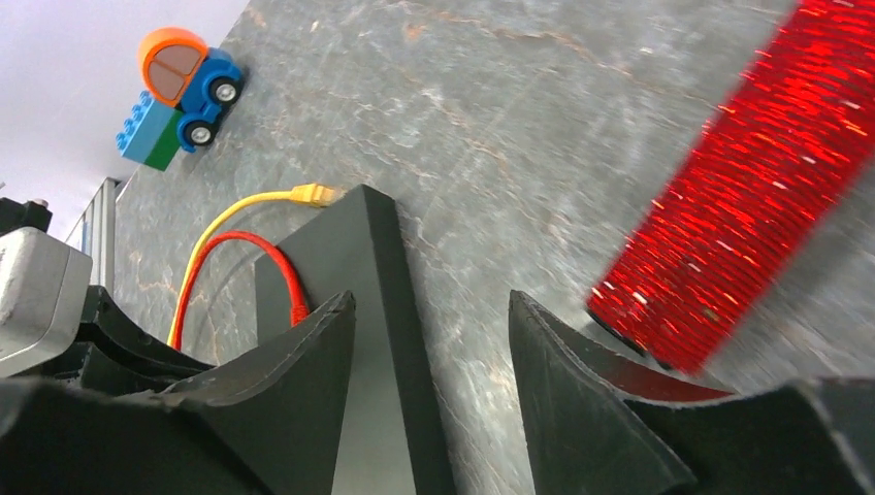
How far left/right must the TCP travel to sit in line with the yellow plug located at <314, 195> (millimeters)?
From here, 76 mm to the left.

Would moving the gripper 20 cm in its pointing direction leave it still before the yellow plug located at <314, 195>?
no

